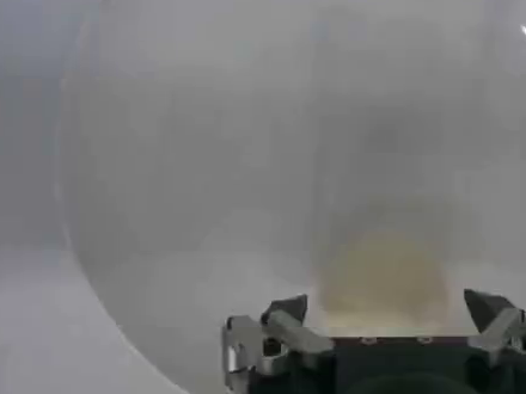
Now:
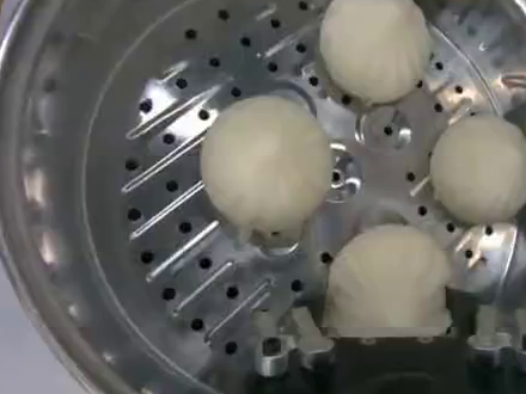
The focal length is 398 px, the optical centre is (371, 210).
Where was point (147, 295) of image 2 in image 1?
out of view
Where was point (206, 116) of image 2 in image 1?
out of view
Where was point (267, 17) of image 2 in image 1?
out of view
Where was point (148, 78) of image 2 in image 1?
out of view
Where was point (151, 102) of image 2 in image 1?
out of view
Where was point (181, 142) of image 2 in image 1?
out of view
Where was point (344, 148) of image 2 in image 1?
out of view
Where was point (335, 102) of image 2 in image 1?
out of view
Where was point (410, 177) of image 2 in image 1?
out of view
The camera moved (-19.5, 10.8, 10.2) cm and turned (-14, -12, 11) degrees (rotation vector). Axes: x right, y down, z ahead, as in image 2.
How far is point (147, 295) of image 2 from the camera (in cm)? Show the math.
Same point in image 1: out of view, so can't triangulate
Estimated depth ~ 16.8 cm
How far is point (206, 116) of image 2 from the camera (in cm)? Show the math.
Same point in image 1: out of view, so can't triangulate
Estimated depth ~ 18.4 cm
